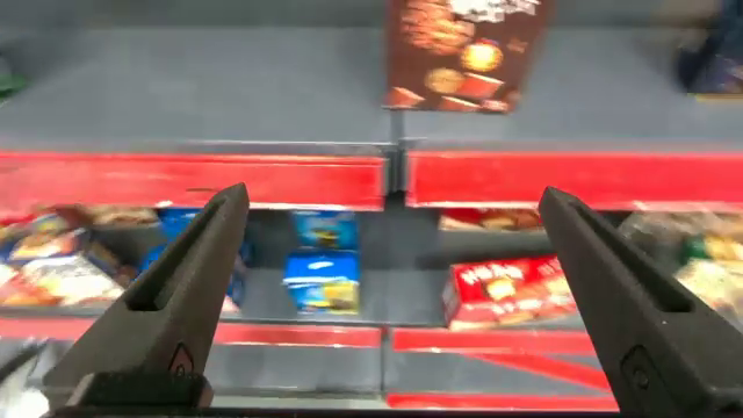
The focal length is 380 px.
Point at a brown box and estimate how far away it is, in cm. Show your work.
Pixel: (460, 41)
Edges: (388, 56), (529, 56)
Span in the image = 529 - 388 = 141 px
True span ≈ 9.0 cm
Distance = focal length · true span / span in the image = 380 · 9.0 / 141 = 24.3 cm
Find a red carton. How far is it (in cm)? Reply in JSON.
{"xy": [502, 292], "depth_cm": 49.8}
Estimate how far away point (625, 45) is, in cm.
31.0
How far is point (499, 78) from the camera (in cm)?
25.5
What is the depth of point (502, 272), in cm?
51.3
